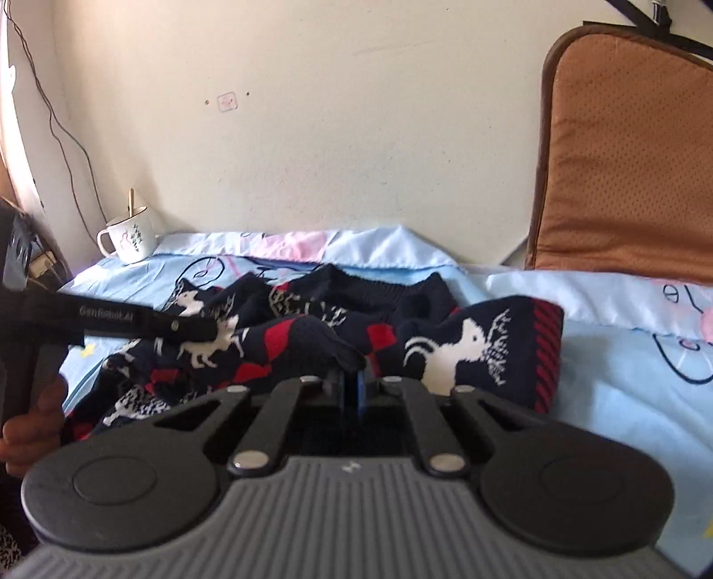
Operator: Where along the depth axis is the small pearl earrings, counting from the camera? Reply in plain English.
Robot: I don't see the small pearl earrings anywhere in the frame.
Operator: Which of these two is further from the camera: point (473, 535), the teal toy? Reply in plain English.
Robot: I can't answer that: there isn't a teal toy in the photo.
Operator: Need to know if the white mug is further from the camera than point (615, 263). (yes/no)
Robot: Yes
